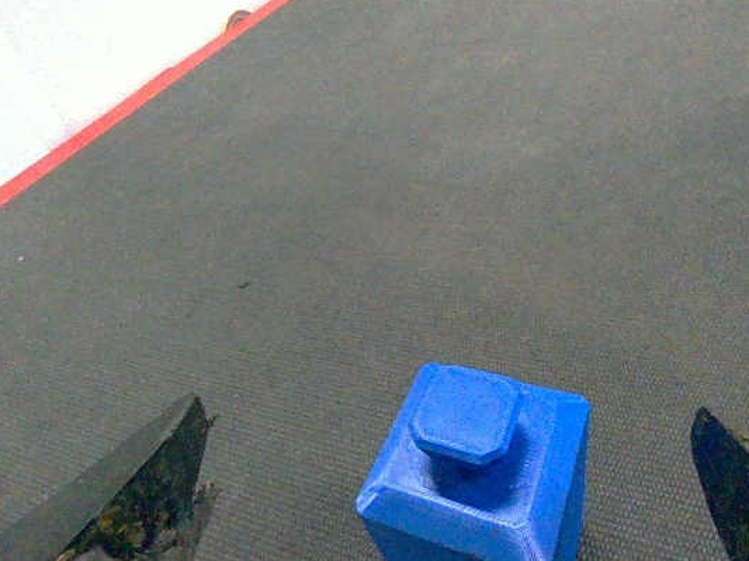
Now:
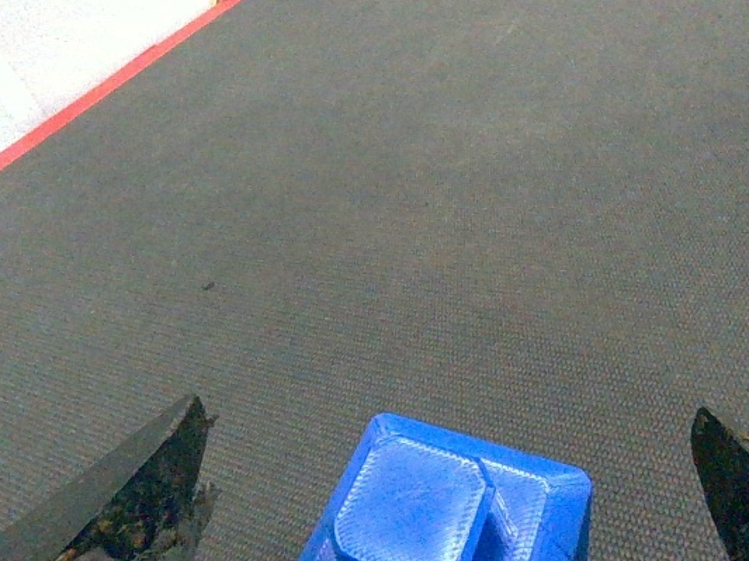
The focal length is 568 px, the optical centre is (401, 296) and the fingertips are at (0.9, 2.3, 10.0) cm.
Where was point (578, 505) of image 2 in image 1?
[579, 420]
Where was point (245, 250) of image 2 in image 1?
[274, 254]
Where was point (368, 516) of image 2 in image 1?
[437, 415]
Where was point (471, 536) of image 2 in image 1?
[509, 425]
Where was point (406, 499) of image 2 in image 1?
[462, 404]
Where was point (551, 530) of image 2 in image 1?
[561, 434]
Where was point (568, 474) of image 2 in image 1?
[571, 399]
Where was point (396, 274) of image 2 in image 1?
[413, 273]
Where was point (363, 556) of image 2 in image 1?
[437, 437]
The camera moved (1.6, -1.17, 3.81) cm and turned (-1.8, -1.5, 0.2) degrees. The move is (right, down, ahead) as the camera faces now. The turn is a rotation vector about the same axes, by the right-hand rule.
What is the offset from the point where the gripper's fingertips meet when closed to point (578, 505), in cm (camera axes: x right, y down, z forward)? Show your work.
Same point in image 1: (579, 420)
Lens distortion: small
Corrected for the turn = (579, 420) rotated by (1.8, 1.5, -0.2) degrees = (595, 402)
Parallax in y = 402 - 505 = -103 px
Pixels from centre = 402 - 296 = 106 px
Depth = (focal length * move down - pixels from centre * move ahead) / parallax = (568 * (-1.17) - 106 * 3.81) / (-103) = (-664.56 - 403.86) / (-103) = -1068.42 / (-103) = 10.4 cm
Right of the camera = (x - centre x) * depth / focal length = (578 - 401) * 10.4 / 568 = 3.2 cm
Down from the camera = (y - centre y) * depth / focal length = (505 - 296) * 10.4 / 568 = 3.8 cm
Offset = (right, down, depth) - fingertips = (3.2, 3.8, 10.4) - (0.9, 2.3, 10.0) = (2.3, 1.5, 0.4) cm
Between the fingers? maybe
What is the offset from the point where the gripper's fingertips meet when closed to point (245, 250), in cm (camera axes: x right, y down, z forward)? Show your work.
Same point in image 1: (274, 254)
Lens distortion: small
Corrected for the turn = (274, 254) rotated by (1.8, 1.5, -0.2) degrees = (289, 237)
Parallax in x = 289 - 245 = 44 px
Pixels from centre = 289 - 401 = -112 px
Depth = (focal length * move right - pixels from centre * move ahead) / parallax = (568 * 1.6 - (-112) * 3.81) / 44 = (908.8 - (-426.72)) / 44 = 1335.52 / 44 = 30.4 cm
Right of the camera = (x - centre x) * depth / focal length = (245 - 401) * 30.4 / 568 = -8.3 cm
Down from the camera = (y - centre y) * depth / focal length = (250 - 296) * 30.4 / 568 = -2.5 cm
Offset = (right, down, depth) - fingertips = (-8.3, -2.5, 30.4) - (0.9, 2.3, 10.0) = (-9.2, -4.8, 20.4) cm
Between the fingers? no
